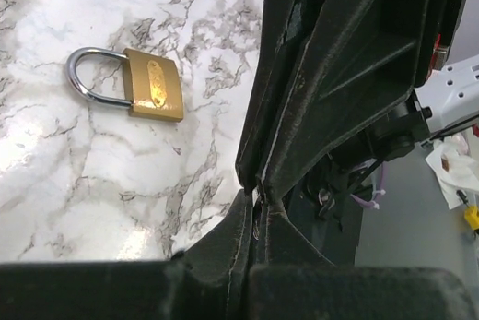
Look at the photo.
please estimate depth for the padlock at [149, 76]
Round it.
33 centimeters
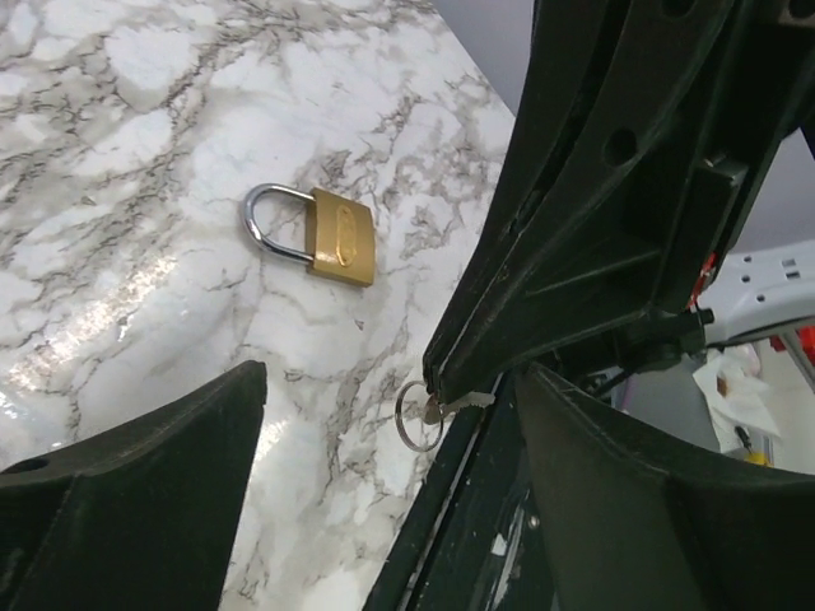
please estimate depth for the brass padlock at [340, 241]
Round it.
36 centimeters
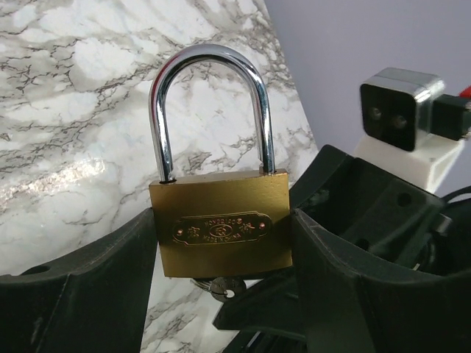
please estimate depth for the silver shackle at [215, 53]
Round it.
13 centimeters
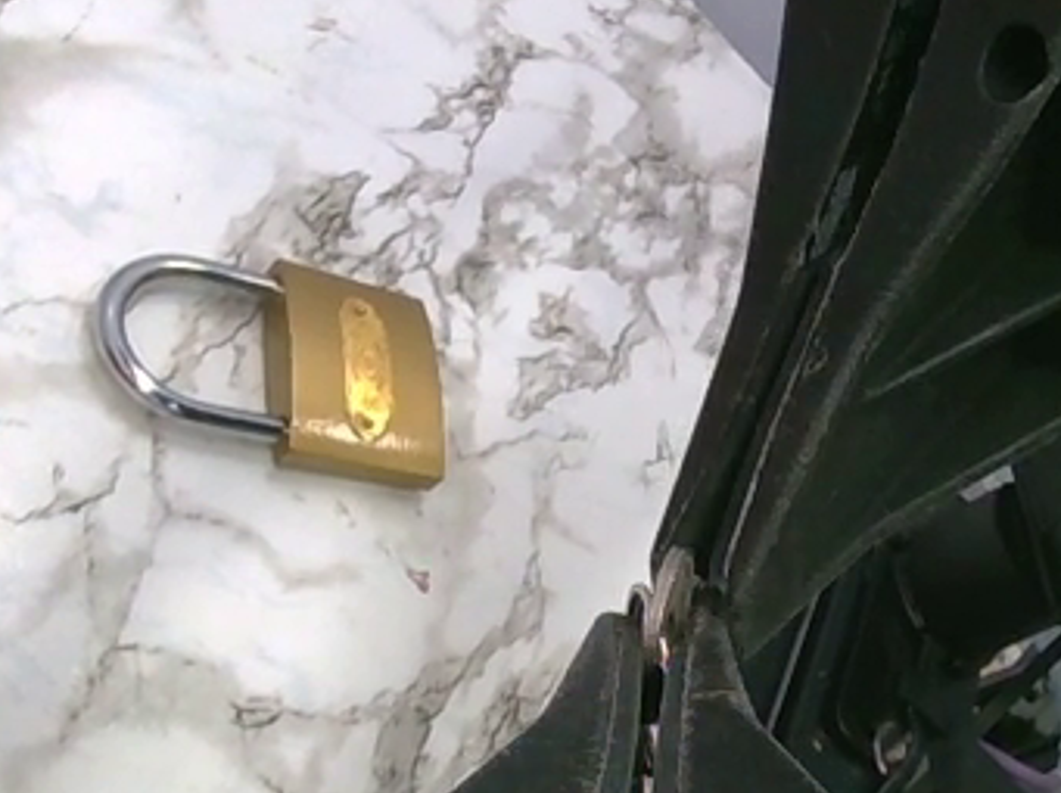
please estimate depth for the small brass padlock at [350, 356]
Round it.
36 centimeters
